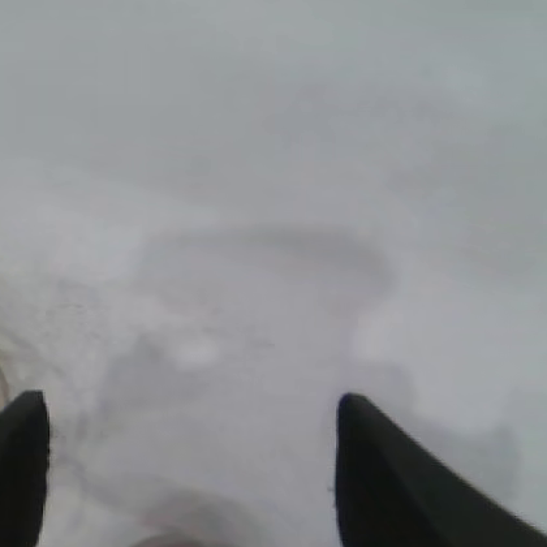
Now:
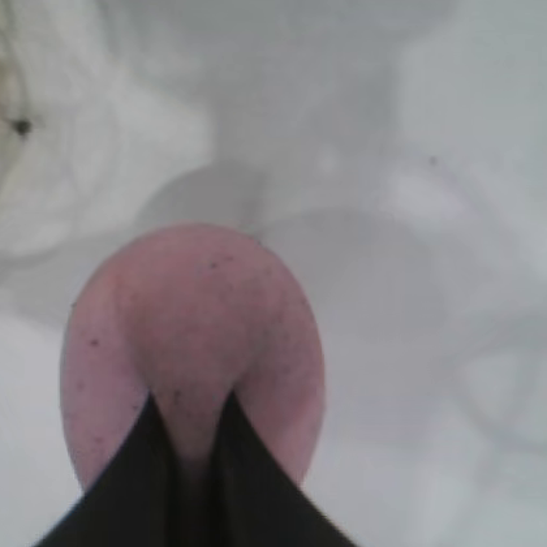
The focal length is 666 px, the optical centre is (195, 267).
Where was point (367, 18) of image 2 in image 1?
[267, 387]
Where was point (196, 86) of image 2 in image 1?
[147, 442]
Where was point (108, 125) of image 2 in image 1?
[81, 476]
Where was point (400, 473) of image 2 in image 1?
out of view
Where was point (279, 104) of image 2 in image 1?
[211, 452]
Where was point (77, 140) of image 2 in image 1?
[56, 489]
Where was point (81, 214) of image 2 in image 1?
out of view
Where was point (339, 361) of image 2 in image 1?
out of view
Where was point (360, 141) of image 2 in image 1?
[276, 477]
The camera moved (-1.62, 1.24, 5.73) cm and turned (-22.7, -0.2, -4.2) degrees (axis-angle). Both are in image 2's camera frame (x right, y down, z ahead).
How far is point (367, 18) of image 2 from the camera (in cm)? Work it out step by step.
Match in image 1: (267, 387)
Lens distortion: small
Corrected for the turn = (267, 387) rotated by (22.7, 0.2, 4.2) degrees = (271, 125)
Disparity in y = 125 − 18 = 107 px
Pixels from centre = 125 − 267 = -142 px
Depth = (focal length × move down − pixels from centre × move ahead) / disparity = (666 × 1.24 − (-142) × 5.73) / 107 = (825.84 − (-813.66)) / 107 = 1639.5 / 107 = 15.3 cm
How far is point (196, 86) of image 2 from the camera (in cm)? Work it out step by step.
Match in image 1: (147, 442)
Lens distortion: small
Corrected for the turn = (147, 442) rotated by (22.7, 0.2, 4.2) degrees = (148, 170)
Disparity in y = 170 − 86 = 84 px
Pixels from centre = 170 − 267 = -97 px
Depth = (focal length × move down − pixels from centre × move ahead) / disparity = (666 × 1.24 − (-97) × 5.73) / 84 = (825.84 − (-555.81)) / 84 = 1381.65 / 84 = 16.4 cm
